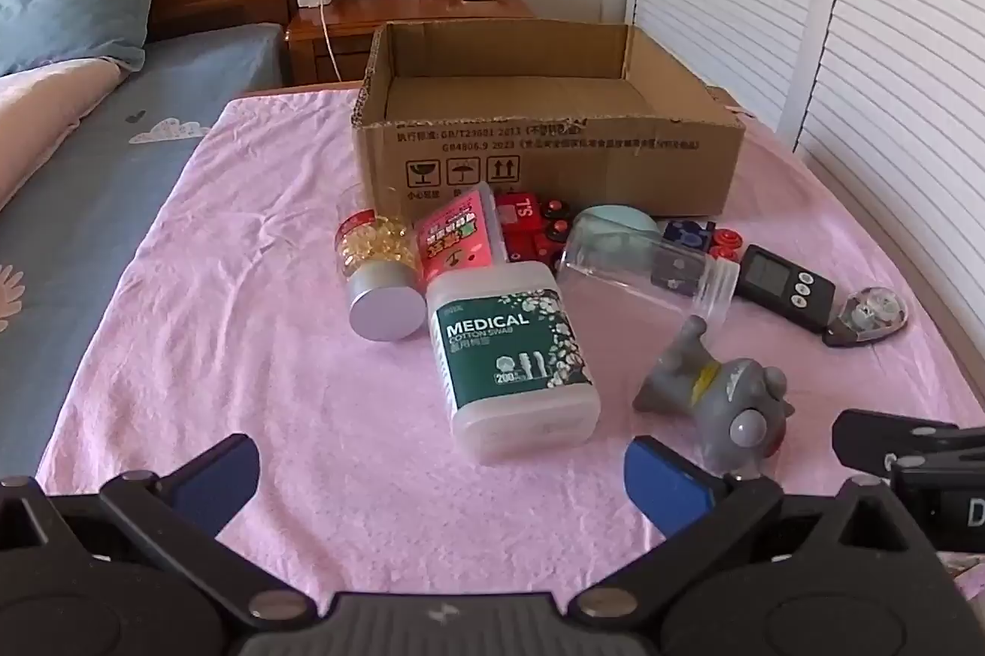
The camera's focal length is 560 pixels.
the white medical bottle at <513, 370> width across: 60 millimeters.
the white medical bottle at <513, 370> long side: 92 millimeters.
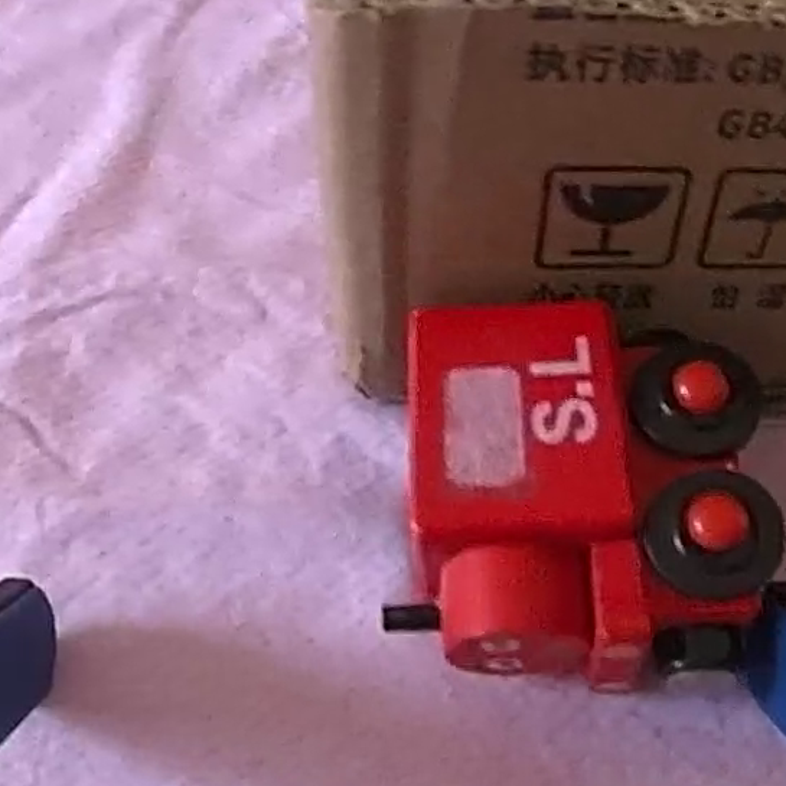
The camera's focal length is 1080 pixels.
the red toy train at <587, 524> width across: 48 millimeters.
